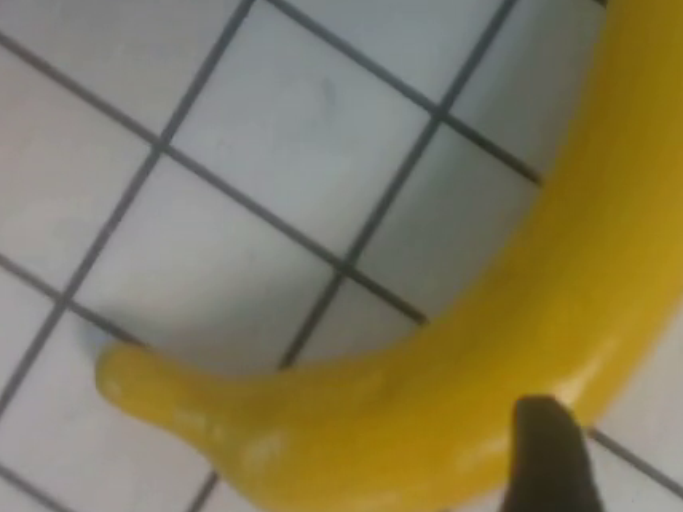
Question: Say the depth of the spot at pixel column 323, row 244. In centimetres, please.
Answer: 22.0 centimetres from the camera.

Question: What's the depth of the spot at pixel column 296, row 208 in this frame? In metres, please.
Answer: It's 0.221 metres away.

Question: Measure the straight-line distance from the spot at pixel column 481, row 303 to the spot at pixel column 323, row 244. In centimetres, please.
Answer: ~4.5 centimetres

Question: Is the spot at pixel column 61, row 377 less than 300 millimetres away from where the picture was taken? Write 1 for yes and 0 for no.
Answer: 1

